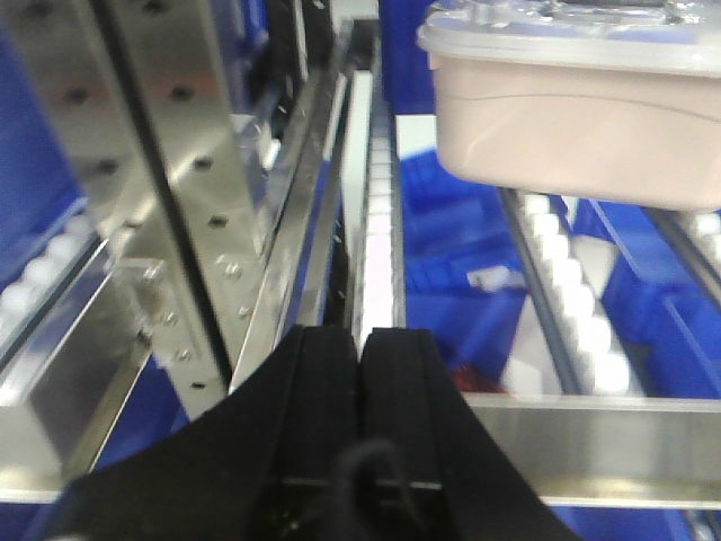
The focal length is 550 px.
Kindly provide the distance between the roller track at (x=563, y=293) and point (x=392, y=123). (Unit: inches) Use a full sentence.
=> distance from the roller track at (x=563, y=293) to point (x=392, y=123) is roughly 13.6 in
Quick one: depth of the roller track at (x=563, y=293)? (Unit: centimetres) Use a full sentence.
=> Looking through the camera, the roller track at (x=563, y=293) is about 40.8 cm away.
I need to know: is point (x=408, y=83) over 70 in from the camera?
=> No
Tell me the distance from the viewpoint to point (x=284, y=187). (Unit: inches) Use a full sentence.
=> The range from the camera to point (x=284, y=187) is 20.1 in.
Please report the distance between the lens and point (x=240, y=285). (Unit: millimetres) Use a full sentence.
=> From the viewpoint of this photo, point (x=240, y=285) is 417 mm away.
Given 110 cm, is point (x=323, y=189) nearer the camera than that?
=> Yes
